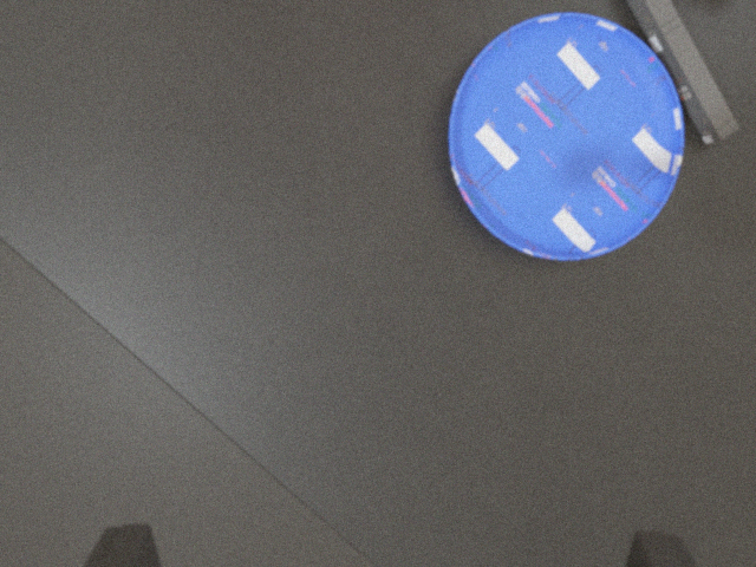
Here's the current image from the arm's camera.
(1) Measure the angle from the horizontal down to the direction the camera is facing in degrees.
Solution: about 83 degrees
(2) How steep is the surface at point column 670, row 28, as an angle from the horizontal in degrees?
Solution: about 0 degrees
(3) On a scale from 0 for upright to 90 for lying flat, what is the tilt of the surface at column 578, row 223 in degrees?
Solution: about 90 degrees
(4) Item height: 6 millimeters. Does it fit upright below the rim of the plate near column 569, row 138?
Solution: yes
